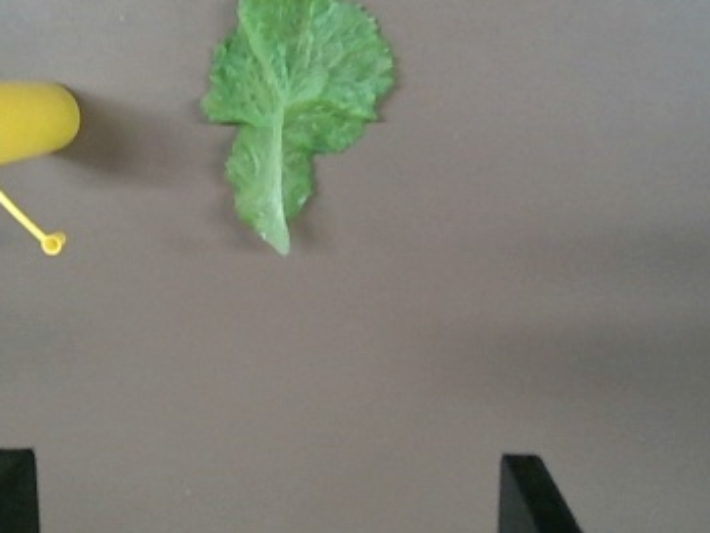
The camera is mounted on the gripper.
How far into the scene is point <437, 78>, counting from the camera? 517 millimeters
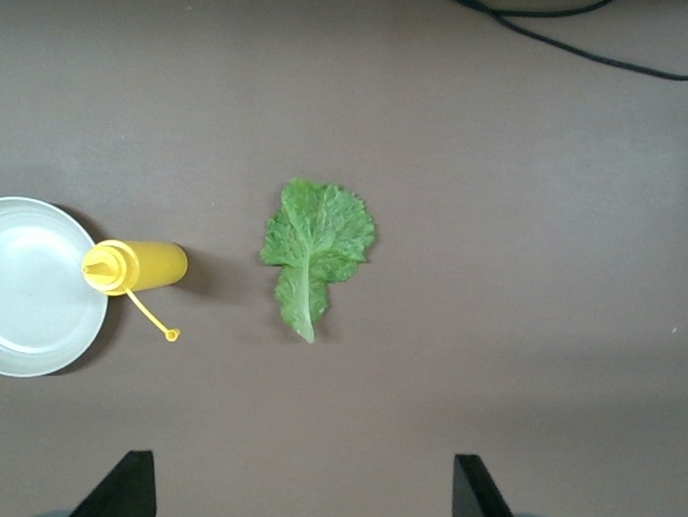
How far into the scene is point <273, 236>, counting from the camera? 565 millimeters
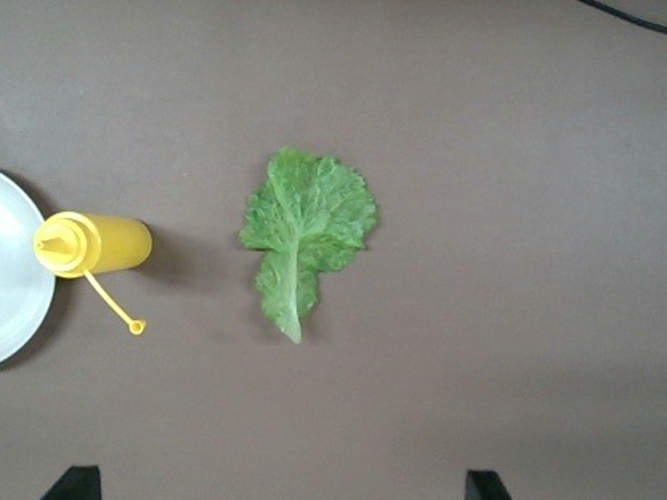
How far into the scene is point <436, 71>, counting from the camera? 580 millimeters
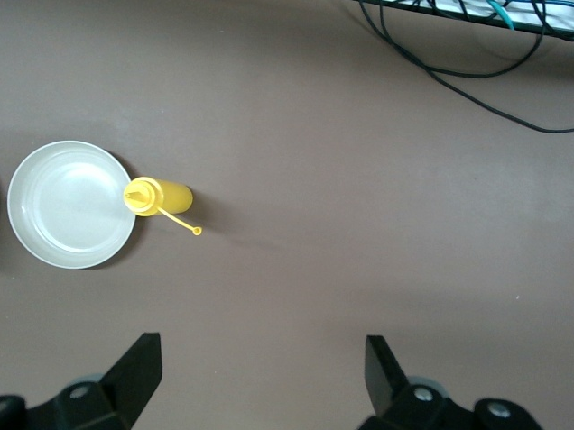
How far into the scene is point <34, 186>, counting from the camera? 549 millimeters
